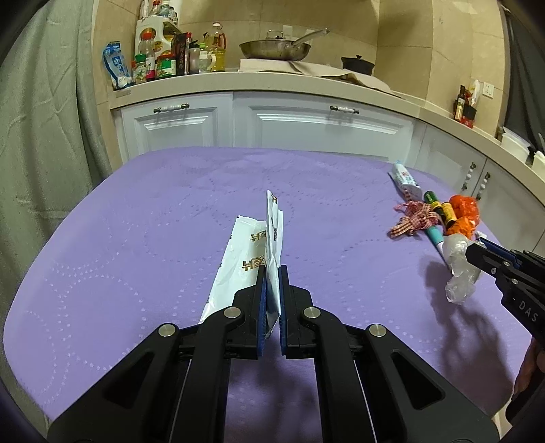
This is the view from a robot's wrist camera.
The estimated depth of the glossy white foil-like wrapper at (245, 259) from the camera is 132 millimetres.
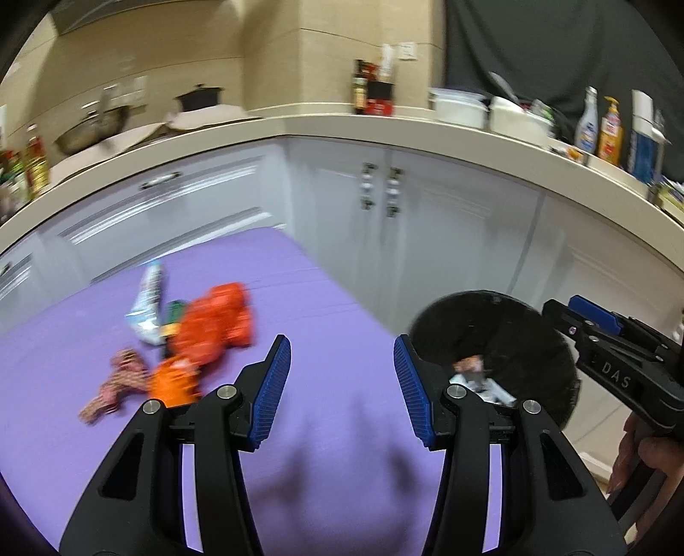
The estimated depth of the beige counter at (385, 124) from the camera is 483 millimetres.
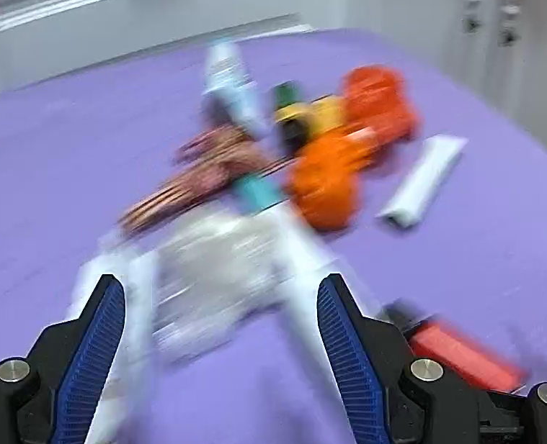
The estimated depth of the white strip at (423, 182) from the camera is 256 millimetres.
